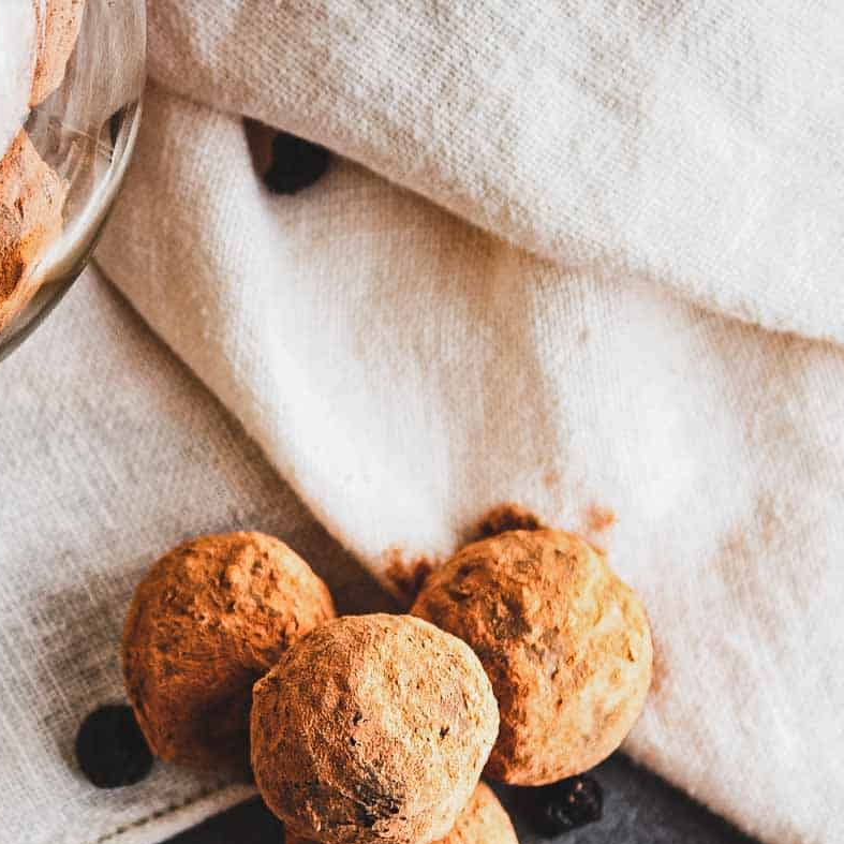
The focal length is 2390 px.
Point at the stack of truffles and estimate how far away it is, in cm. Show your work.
Position in the image: (393, 719)
Edges: (130, 687), (617, 745)
Span in the image = sqrt((617 - 130)^2 + (745 - 687)^2) = 490 px
True span: about 5.7 cm
Depth = focal length * true span / span in the image = 2390 * 5.7 / 490 = 27.8 cm
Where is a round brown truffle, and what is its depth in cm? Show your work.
Position in the image: (547, 647)
Edges: (499, 535), (597, 763)
Span in the image = sqrt((597 - 499)^2 + (763 - 535)^2) = 248 px
True span: about 2.9 cm
Depth = focal length * true span / span in the image = 2390 * 2.9 / 248 = 27.9 cm
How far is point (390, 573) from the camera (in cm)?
30.0
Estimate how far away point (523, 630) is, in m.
0.277
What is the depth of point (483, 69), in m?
0.286
